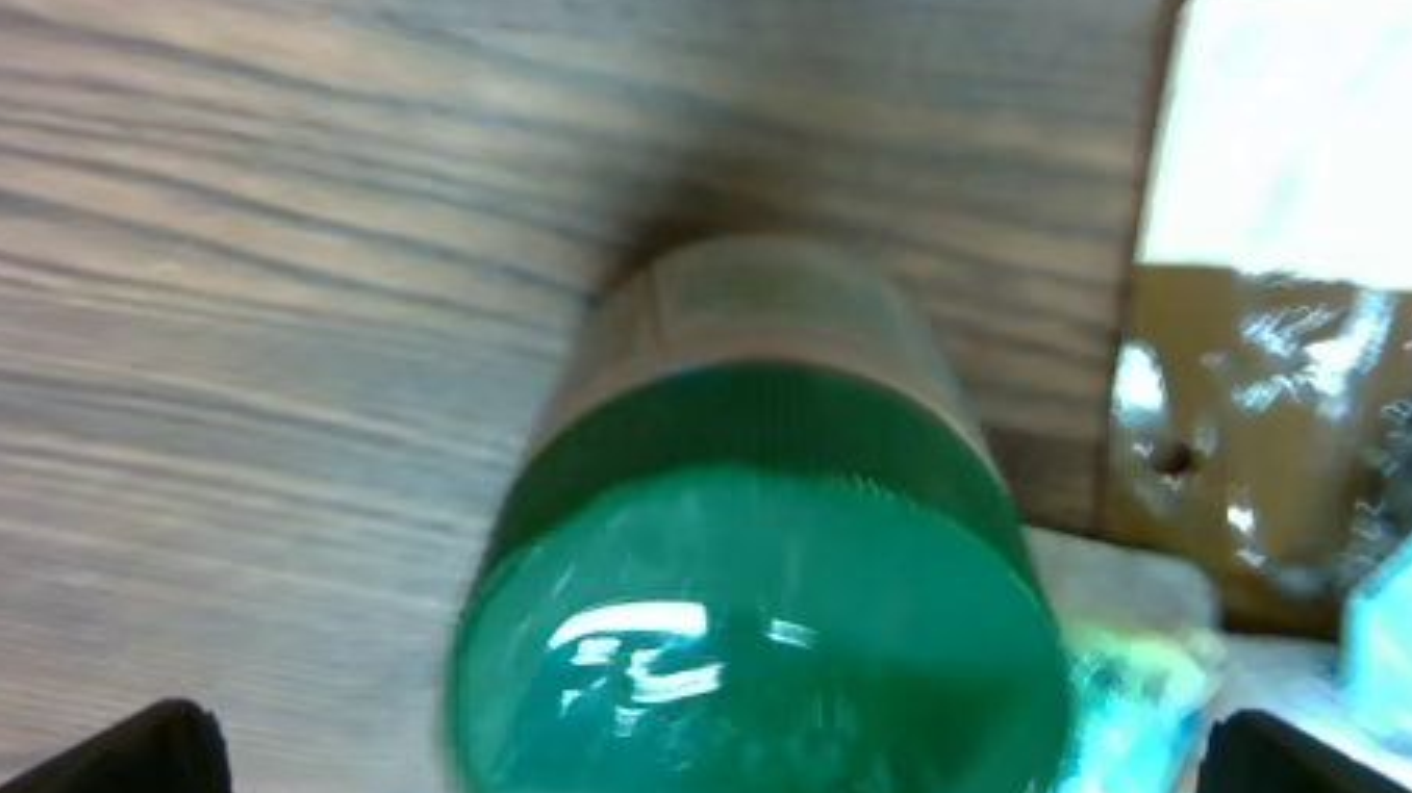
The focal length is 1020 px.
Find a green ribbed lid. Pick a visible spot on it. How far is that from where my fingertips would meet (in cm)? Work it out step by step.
Where the fingertips would meet: at (719, 758), depth ≈ 9.5 cm
Green ribbed lid: at (763, 700), depth ≈ 10.2 cm
Forward = object depth - fingertip depth = 10.2 - 9.5 = 0.7 cm
Right of the fingertips ≈ 0.4 cm
Down from the fingertips ≈ -0.3 cm
Distance = √(forward² + right² + down²) = √(0.7² + 0.4² + (-0.3)²) = 0.9 cm
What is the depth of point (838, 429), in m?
0.10
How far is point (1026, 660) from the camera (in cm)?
10.0
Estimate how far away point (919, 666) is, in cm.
10.1
